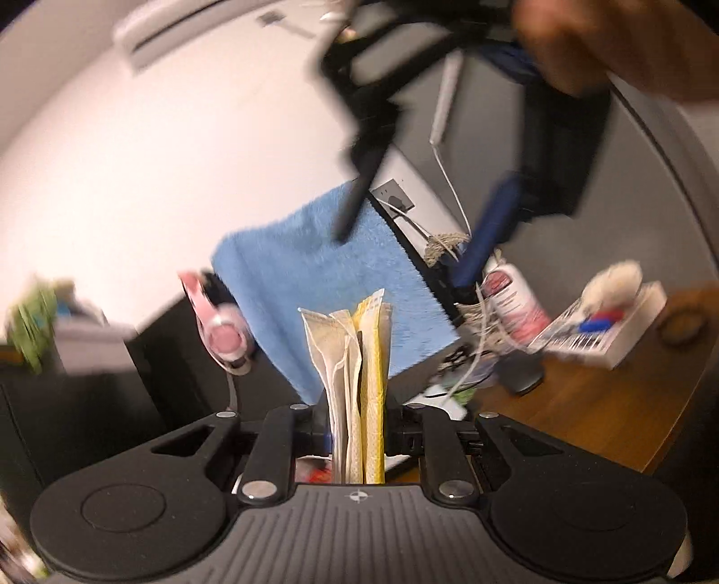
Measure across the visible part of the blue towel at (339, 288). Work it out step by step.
Real size ≈ 31.3 cm
Opposite edges: (256, 339), (404, 250)
Size in pixels = sqrt((404 - 256)^2 + (339 - 250)^2) = 173 px
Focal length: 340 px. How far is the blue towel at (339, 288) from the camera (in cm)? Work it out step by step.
Distance = focal length * real size / size in pixels = 340 * 31.3 / 173 = 61.5 cm
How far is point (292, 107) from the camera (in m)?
0.792
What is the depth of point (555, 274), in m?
0.496
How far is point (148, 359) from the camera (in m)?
0.578
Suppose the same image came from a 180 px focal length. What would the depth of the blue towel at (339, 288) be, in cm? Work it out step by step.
Distance = focal length * real size / size in pixels = 180 * 31.3 / 173 = 32.6 cm
